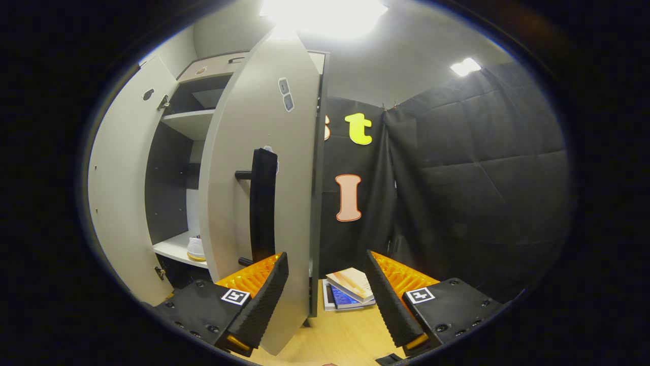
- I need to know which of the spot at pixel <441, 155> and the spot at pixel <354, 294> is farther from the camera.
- the spot at pixel <441, 155>
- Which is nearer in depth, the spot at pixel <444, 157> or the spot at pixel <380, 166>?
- the spot at pixel <444, 157>
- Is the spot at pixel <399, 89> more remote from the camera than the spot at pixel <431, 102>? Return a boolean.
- true
